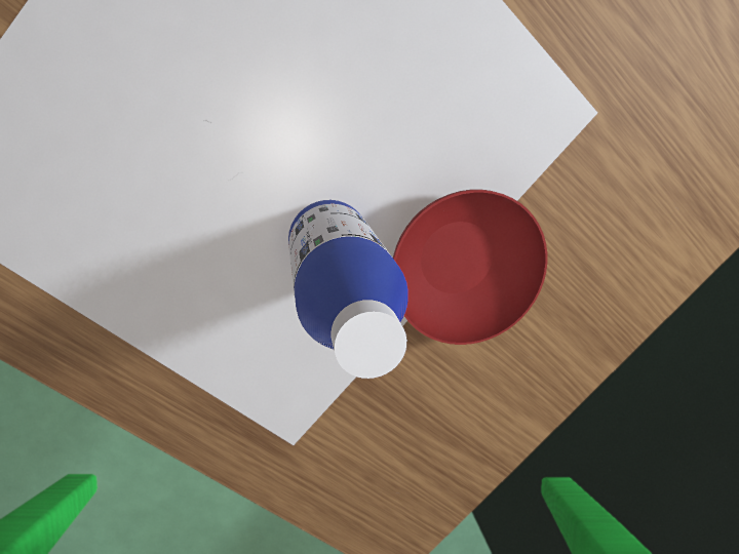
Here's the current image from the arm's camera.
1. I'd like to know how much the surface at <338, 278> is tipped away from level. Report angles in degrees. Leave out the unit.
66
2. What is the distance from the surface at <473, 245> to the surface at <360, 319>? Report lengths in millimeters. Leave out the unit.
201
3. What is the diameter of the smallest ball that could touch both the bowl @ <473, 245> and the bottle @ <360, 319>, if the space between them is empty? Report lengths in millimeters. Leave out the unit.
12
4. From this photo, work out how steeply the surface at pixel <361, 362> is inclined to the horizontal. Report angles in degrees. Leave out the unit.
0
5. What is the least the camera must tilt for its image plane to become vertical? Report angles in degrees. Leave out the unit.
69
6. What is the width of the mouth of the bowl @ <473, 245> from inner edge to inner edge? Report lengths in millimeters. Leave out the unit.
108
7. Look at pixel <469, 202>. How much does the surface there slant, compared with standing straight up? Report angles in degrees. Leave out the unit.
50
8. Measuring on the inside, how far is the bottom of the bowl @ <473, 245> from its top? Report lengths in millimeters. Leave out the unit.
30
